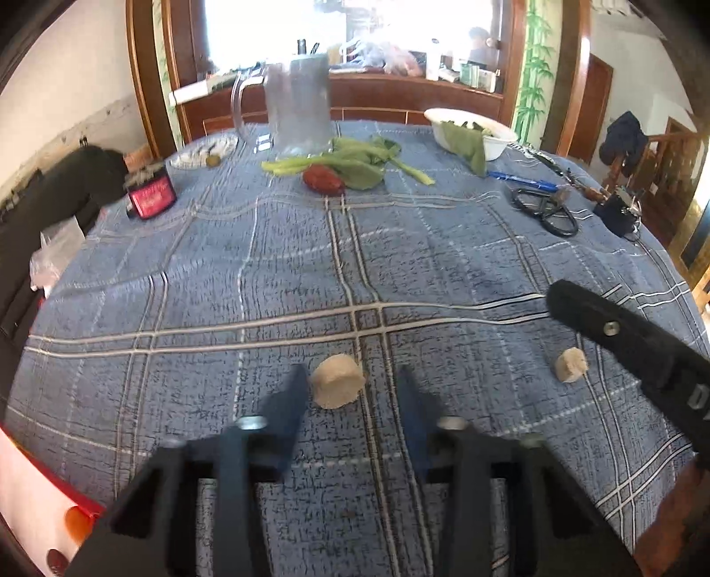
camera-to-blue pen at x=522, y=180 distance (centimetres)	29.9
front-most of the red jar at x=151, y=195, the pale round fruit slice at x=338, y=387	pale round fruit slice
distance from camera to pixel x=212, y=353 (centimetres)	14.8
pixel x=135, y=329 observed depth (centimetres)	15.7
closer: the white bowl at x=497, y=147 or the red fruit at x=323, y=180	red fruit
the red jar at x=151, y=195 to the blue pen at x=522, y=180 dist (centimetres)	47.3
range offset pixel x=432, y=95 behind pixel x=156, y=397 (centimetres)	49.3
